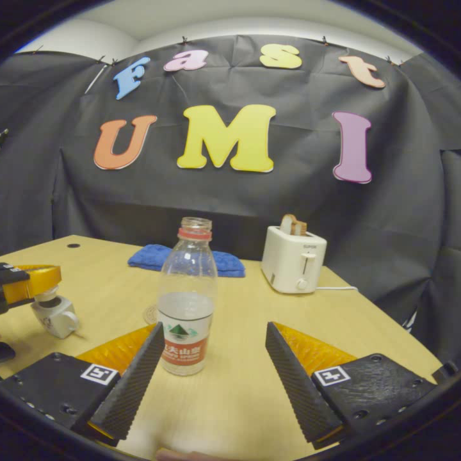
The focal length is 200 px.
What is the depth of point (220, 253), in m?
0.72
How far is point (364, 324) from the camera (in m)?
0.32
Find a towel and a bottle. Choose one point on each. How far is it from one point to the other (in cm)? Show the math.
Towel: at (150, 257), depth ≈ 58.1 cm
Bottle: at (187, 271), depth ≈ 18.5 cm
Difference in the image plane ≈ 17.8 cm
Depth difference = 58.1 - 18.5 = 39.6 cm
Total distance = √(difference in the image plane² + depth difference²) = √(17.8² + 39.6²) = 43.4 cm
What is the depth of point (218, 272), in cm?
59.3
